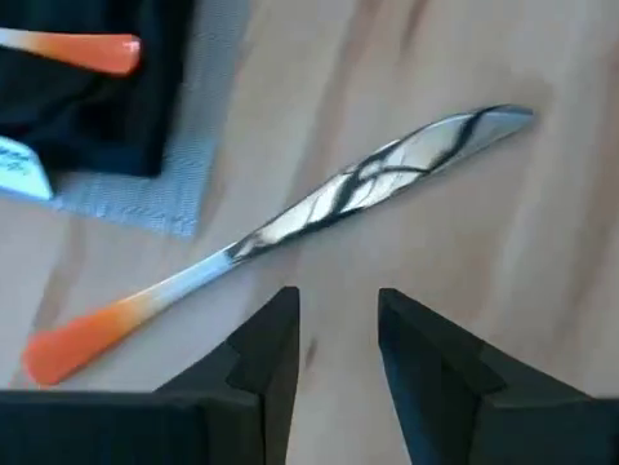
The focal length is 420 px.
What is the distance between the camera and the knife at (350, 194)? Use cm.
16.6cm
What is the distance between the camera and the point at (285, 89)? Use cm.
17.4cm
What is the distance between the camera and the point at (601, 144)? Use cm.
16.1cm
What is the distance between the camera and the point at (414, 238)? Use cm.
16.6cm
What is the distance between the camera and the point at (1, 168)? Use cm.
16.8cm
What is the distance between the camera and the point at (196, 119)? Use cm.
17.7cm
